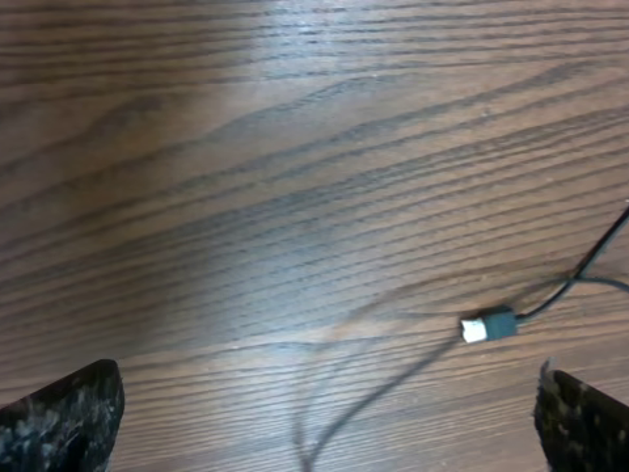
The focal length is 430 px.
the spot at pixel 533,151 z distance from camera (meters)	0.200
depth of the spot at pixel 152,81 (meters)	0.162
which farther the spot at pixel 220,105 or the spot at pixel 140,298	spot at pixel 140,298
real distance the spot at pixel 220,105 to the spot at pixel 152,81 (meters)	0.026
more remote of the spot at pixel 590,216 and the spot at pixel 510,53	spot at pixel 590,216
